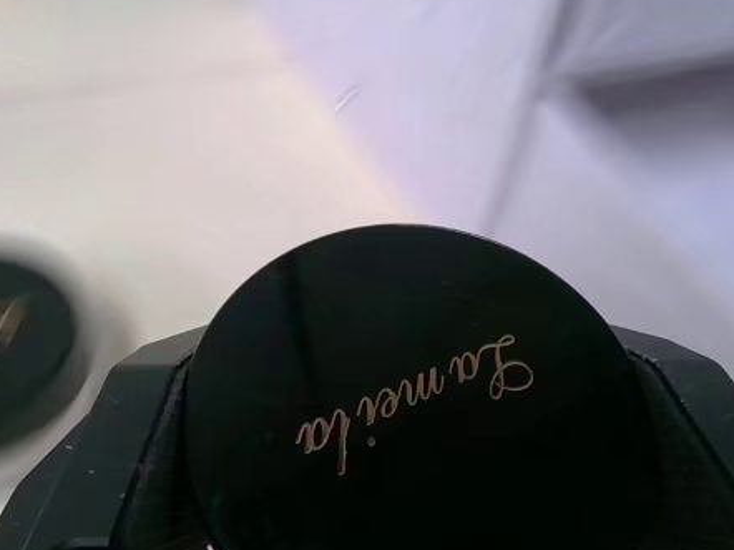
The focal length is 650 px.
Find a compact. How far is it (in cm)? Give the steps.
Pixel: (419, 434)
Endpoints: (204, 522), (636, 378)
Size in the image = √((636 - 204)² + (522 - 378)²) = 455 px
Actual size ≈ 4.9 cm
Distance = focal length × actual size / size in the image = 650 × 4.9 / 455 = 7.0 cm
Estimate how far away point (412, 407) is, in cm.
7.0
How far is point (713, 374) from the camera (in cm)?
7.2
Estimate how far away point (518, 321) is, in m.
0.076
